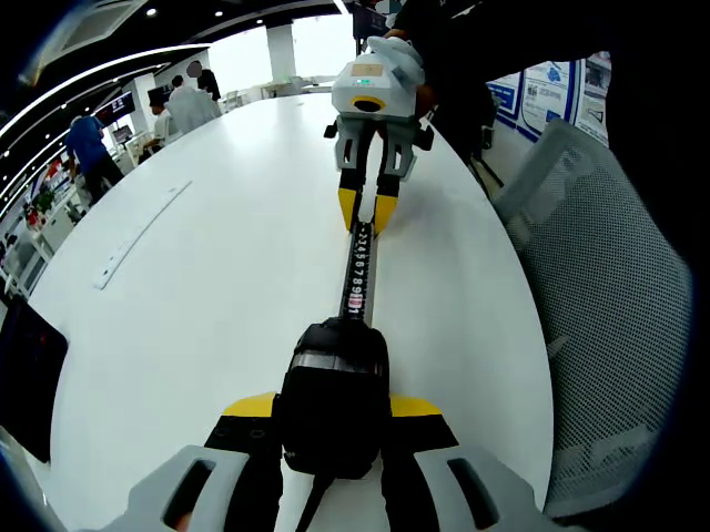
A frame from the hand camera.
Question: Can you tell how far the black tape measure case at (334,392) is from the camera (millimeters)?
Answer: about 76 mm

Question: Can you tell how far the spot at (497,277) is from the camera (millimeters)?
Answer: about 222 mm

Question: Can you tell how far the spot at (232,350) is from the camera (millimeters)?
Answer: about 178 mm

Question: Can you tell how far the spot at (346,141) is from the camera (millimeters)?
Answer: about 219 mm

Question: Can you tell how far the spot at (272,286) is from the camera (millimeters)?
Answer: about 220 mm

